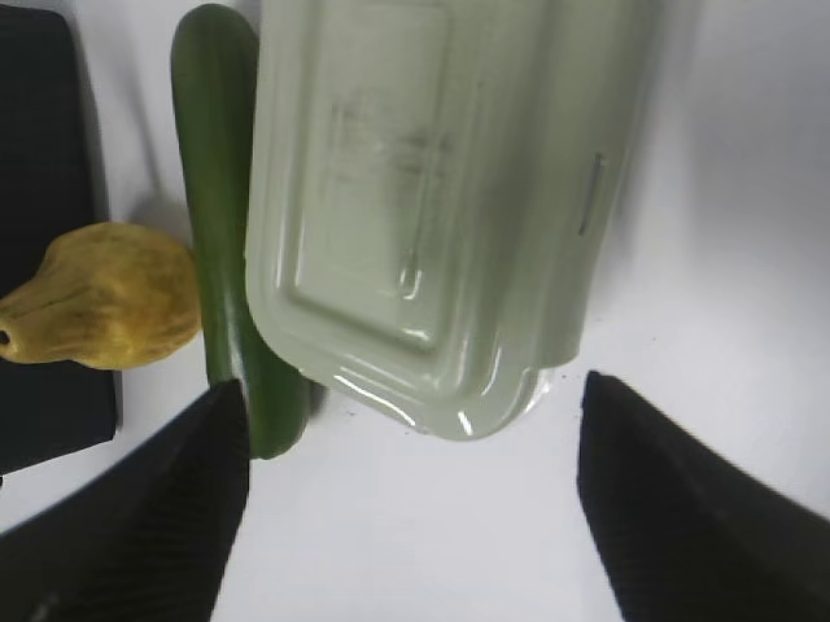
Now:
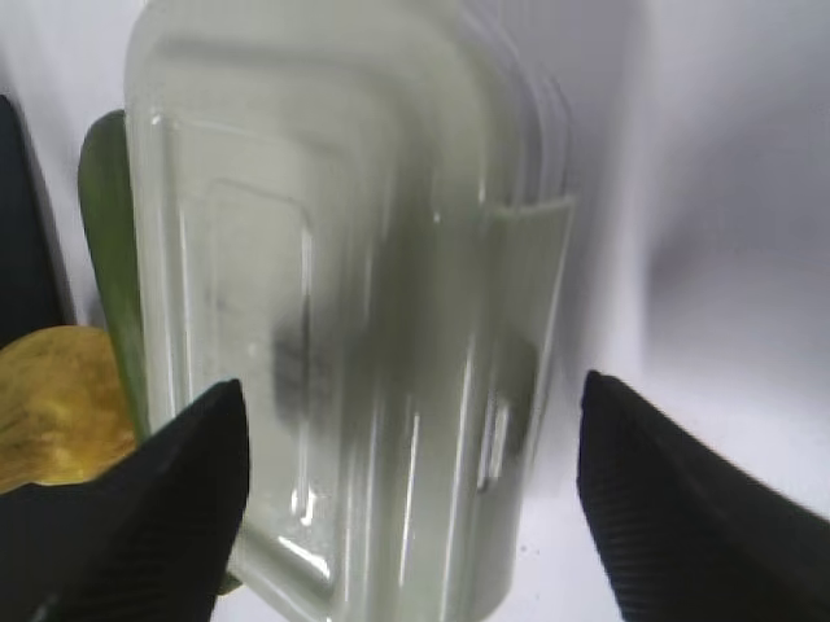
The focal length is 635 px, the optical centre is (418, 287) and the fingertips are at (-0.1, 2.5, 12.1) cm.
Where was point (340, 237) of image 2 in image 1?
[485, 24]
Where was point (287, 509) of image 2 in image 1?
[392, 288]
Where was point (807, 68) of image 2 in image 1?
out of view
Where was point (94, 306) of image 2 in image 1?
[135, 212]
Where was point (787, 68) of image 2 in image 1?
out of view
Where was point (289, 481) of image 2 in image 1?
[398, 261]
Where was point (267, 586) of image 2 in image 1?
[364, 367]
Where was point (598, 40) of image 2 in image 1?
out of view
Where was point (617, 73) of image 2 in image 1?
out of view
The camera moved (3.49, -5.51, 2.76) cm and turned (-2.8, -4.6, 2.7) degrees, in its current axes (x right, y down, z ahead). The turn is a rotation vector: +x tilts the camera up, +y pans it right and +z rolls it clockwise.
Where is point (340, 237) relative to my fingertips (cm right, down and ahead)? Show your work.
Match in image 1: (485, 24)
Lens distortion: small
With the camera's turn undone = (485, 24) rotated by (2.8, 4.6, -2.7) degrees = (525, -21)
Disparity in y = -21 − 237 = -258 px
Pixels from centre = -21 − 287 = -308 px
Depth = (focal length × move down − pixels from centre × move ahead) / disparity = (635 × (-5.51) − (-308) × 2.76) / (-258) = (-3498.85 − (-850.08)) / (-258) = -2648.77 / (-258) = 10.3 cm
Right of the camera = (x − centre x) × depth / focal length = (340 − 418) × 10.3 / 635 = -1.3 cm
Down from the camera = (y − centre y) × depth / focal length = (237 − 287) × 10.3 / 635 = -0.8 cm
From the fingertips = (right, down, depth) − fingertips = (-1.3, -0.8, 10.3) − (-0.1, 2.5, 12.1) = (-1.2, -3.3, -1.8) cm
Between the fingers? no
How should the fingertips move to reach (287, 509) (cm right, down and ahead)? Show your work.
Match in image 1: (392, 288)
Lens distortion: small
With the camera's turn undone = (392, 288) rotated by (2.8, 4.6, -2.7) degrees = (442, 257)
Disparity in y = 257 − 509 = -252 px
Pixels from centre = 257 − 287 = -30 px
Depth = (focal length × move down − pixels from centre × move ahead) / disparity = (635 × (-5.51) − (-30) × 2.76) / (-252) = (-3498.85 − (-82.8)) / (-252) = -3416.05 / (-252) = 13.6 cm
Right of the camera = (x − centre x) × depth / focal length = (287 − 418) × 13.6 / 635 = -2.8 cm
Down from the camera = (y − centre y) × depth / focal length = (509 − 287) × 13.6 / 635 = 4.8 cm
From the fingertips = (right, down, depth) − fingertips = (-2.8, 4.8, 13.6) − (-0.1, 2.5, 12.1) = (-2.7, 2.3, 1.5) cm
Between the fingers? no
